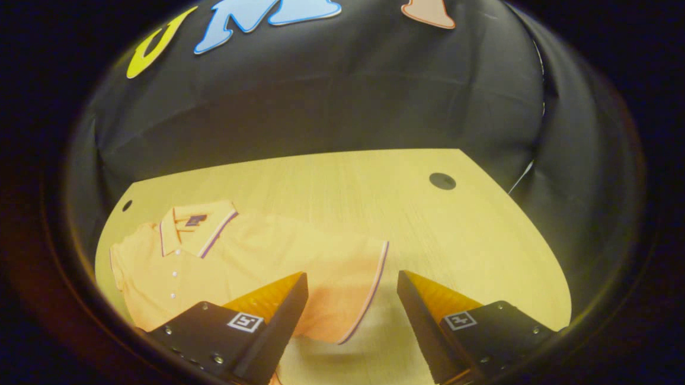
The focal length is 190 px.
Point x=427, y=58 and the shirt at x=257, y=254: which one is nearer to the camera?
The shirt at x=257, y=254 is closest.
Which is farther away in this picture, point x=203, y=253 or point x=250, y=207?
Point x=250, y=207, by depth.
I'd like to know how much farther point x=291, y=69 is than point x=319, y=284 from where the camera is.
About 14 centimetres.
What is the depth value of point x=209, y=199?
Close to 35 centimetres.
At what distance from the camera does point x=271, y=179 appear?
Point x=271, y=179 sits about 39 centimetres away.
